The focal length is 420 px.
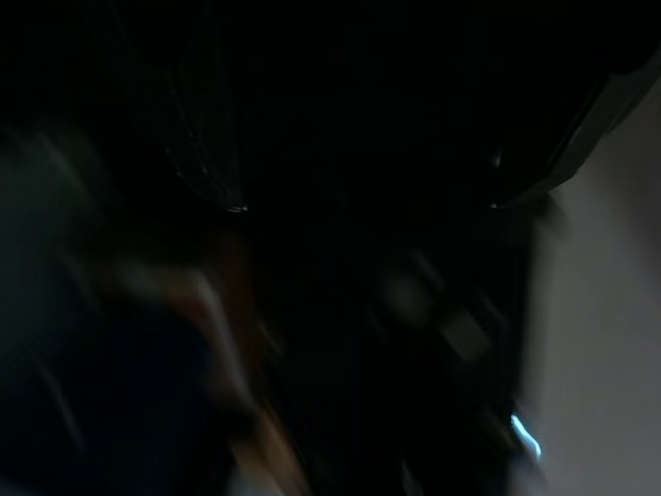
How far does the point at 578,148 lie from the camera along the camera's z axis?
7.8 cm

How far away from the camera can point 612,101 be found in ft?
0.227

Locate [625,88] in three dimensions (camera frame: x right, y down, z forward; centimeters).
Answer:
(4.7, -2.5, 6.7)

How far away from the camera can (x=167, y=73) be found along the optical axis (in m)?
0.068

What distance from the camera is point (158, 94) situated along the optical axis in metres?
0.070

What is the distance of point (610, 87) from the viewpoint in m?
0.067

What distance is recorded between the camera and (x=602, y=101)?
6.9 centimetres

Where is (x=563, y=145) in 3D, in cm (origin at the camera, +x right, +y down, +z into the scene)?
(4.4, -1.9, 7.8)

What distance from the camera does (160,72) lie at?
0.068 meters

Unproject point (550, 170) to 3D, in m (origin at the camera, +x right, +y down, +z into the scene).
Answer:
(0.044, -0.015, 0.084)

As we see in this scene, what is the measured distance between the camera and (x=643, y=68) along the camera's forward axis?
6.4cm

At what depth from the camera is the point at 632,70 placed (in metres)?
0.065
